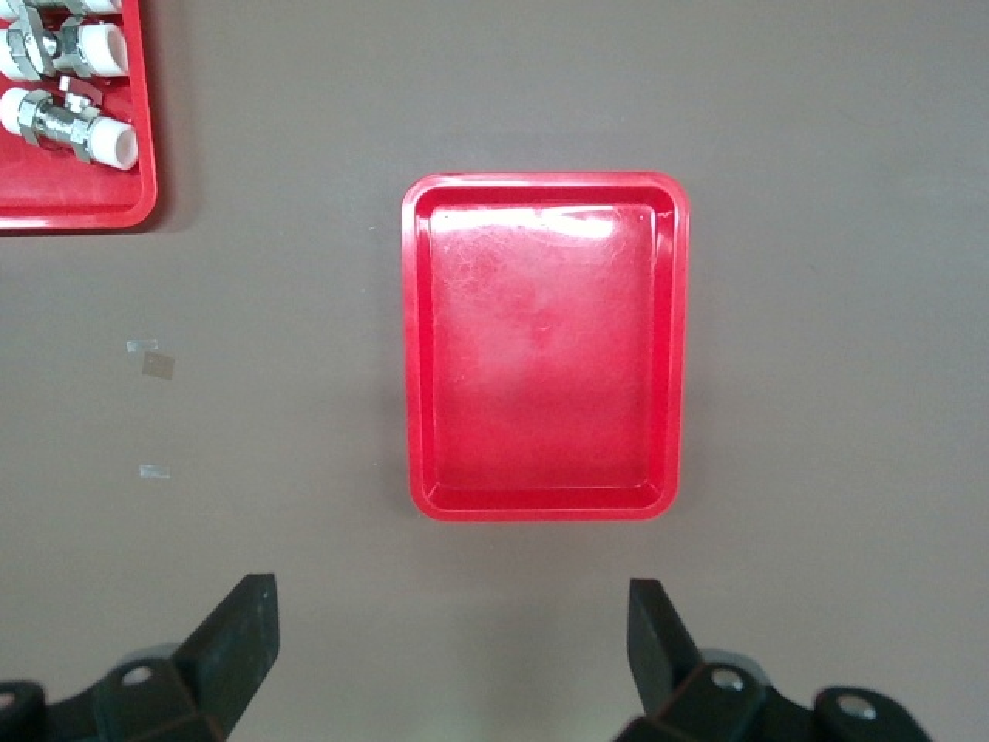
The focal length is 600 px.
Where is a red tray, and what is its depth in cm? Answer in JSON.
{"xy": [541, 347], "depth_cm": 59.4}
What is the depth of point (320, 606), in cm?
64.1
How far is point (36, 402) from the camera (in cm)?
60.5
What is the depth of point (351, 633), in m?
0.65
